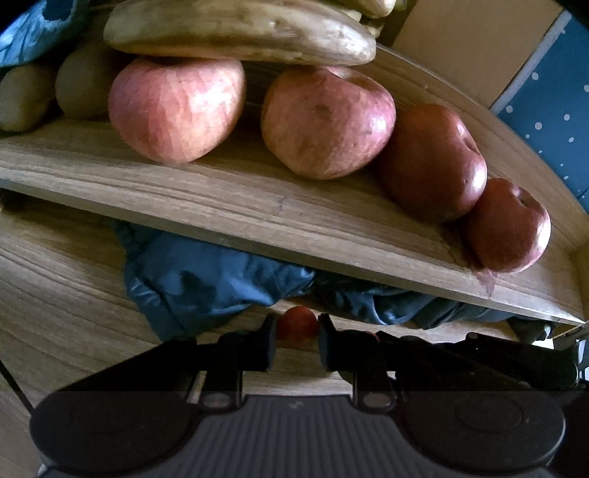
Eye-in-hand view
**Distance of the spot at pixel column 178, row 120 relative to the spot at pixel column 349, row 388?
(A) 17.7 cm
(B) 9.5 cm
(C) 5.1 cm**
A

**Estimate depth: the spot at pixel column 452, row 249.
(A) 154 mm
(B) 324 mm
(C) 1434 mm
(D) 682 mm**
A

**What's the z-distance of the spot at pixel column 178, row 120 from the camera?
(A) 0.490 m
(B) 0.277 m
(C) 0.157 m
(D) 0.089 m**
D

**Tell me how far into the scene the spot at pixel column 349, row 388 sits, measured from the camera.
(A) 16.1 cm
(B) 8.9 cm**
A

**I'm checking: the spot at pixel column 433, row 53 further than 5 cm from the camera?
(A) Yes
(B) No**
A

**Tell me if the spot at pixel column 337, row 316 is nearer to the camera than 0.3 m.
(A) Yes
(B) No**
A

